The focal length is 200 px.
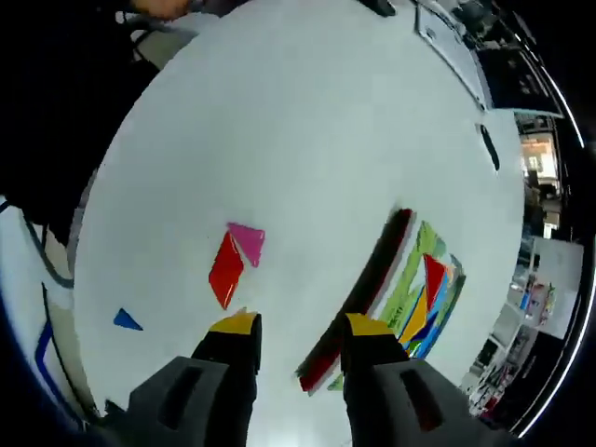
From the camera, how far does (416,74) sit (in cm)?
18.6

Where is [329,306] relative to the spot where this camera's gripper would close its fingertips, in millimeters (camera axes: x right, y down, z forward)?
(15, 21, 42)

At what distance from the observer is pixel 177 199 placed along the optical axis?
127 millimetres

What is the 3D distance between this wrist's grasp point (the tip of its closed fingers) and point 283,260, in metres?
0.045

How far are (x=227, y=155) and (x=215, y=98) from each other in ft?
0.180

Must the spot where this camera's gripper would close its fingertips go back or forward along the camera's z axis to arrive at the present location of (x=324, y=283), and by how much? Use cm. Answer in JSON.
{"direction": "forward", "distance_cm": 3.8}

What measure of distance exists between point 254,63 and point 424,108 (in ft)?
0.705

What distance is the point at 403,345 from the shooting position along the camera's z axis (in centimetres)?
17.9

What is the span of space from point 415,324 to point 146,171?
30.8 cm

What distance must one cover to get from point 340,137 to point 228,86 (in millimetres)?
108

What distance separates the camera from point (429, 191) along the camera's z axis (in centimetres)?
19.7

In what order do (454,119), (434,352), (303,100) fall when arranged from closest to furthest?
(303,100) → (454,119) → (434,352)

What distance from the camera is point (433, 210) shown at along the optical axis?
201 mm

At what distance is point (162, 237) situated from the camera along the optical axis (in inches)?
4.92

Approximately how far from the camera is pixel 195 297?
0.135 m

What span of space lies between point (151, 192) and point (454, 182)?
0.353 meters

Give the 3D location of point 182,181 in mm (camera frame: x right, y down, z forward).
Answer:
(-88, -33, 127)

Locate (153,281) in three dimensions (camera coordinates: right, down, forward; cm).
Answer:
(-12.1, 4.7, 12.4)

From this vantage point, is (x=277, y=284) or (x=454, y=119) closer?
(x=277, y=284)

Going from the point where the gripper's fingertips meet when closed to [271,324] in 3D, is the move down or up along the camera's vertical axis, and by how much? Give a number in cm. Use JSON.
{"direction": "down", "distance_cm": 3.2}

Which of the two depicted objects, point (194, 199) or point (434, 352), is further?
point (434, 352)

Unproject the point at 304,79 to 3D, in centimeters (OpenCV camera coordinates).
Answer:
(0.3, -13.3, 14.5)

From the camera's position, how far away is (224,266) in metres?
0.141

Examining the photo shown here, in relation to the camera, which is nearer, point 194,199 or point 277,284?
point 194,199

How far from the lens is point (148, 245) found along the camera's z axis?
4.78 inches

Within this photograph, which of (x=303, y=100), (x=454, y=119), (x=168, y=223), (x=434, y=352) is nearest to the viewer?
(x=168, y=223)

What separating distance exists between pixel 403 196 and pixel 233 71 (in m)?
0.206
